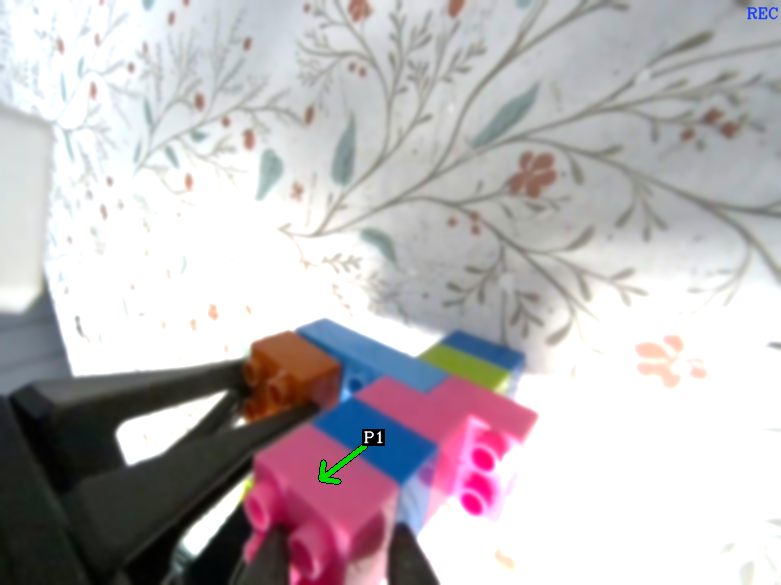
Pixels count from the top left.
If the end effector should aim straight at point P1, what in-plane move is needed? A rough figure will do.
Left: 6 millimetres, then up: 15 millimetres
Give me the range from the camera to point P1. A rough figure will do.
About 92 millimetres
